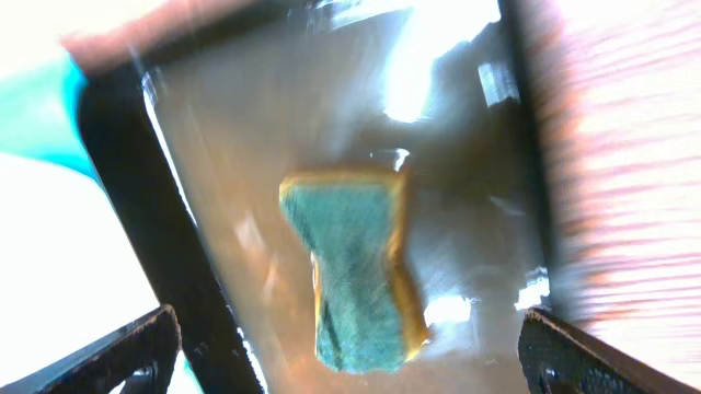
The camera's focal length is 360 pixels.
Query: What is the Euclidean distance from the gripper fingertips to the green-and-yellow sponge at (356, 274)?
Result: Around 6.1cm
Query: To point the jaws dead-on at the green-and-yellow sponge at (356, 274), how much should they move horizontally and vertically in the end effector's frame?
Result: 0.4cm to the right / 2.5cm down
